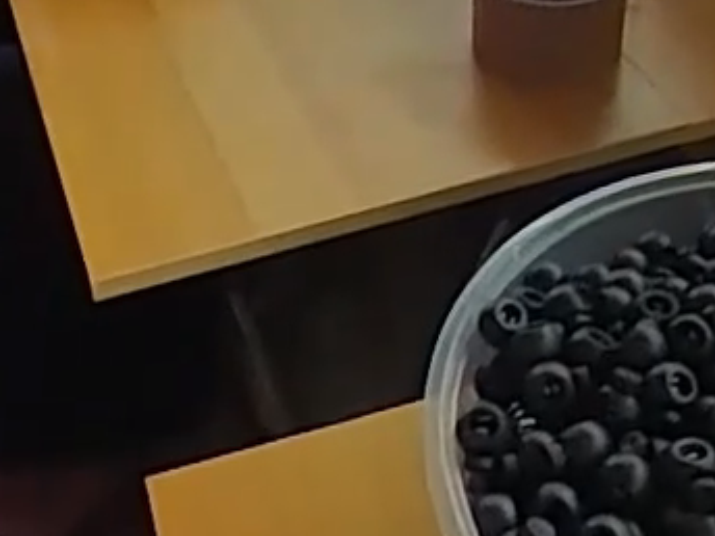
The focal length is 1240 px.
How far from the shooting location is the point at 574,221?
0.433 m

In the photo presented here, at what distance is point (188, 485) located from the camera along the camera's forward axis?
1.542 feet

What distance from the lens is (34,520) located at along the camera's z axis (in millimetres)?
1109

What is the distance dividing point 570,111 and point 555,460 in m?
0.368

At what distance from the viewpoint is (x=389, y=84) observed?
694 millimetres

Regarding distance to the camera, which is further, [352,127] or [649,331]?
[352,127]

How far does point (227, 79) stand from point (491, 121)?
0.169 m

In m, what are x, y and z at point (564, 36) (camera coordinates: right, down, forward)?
(0.110, -0.124, 0.649)

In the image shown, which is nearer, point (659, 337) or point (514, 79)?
point (659, 337)

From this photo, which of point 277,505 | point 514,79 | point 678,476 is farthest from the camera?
point 514,79

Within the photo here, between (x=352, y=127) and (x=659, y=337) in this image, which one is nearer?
(x=659, y=337)

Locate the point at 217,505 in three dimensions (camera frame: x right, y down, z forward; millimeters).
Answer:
(-50, 86, 468)

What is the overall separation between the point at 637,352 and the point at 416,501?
13.6cm

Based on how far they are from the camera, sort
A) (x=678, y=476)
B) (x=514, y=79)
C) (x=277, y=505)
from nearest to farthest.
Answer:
1. (x=678, y=476)
2. (x=277, y=505)
3. (x=514, y=79)

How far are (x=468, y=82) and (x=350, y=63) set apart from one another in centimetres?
7.7

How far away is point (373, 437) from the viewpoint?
0.481 m

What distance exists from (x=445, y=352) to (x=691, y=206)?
0.130 meters

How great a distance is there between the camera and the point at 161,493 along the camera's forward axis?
18.40 inches

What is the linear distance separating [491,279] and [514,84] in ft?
0.956

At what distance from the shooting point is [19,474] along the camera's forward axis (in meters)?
1.088

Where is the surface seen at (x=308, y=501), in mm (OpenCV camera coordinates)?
(-17, 86, 471)

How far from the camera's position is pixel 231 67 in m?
0.755

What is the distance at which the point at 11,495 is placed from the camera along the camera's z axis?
43.12 inches
